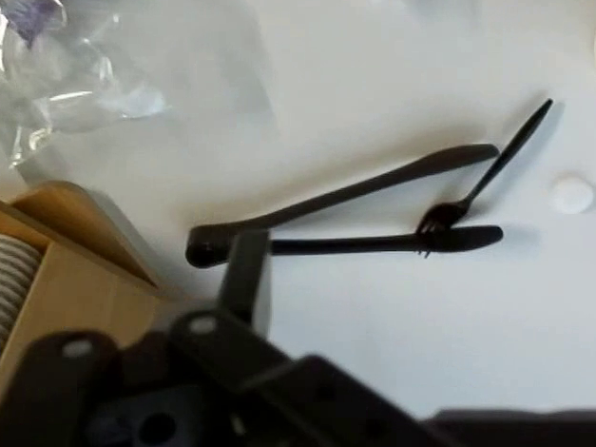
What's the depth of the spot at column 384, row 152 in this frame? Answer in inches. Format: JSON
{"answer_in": 19.0}
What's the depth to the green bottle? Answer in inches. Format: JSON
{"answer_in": null}
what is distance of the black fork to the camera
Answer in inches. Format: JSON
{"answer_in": 18.7}
